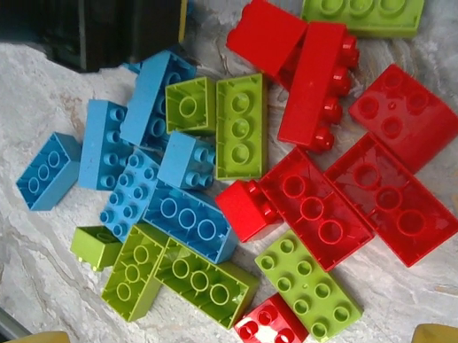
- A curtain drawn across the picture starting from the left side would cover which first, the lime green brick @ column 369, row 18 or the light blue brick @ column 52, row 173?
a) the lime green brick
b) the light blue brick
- b
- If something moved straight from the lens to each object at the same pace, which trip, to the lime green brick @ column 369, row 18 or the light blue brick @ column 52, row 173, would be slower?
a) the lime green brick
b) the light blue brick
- b
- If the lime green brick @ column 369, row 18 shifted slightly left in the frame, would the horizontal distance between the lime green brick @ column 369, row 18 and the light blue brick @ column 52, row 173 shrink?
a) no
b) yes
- b
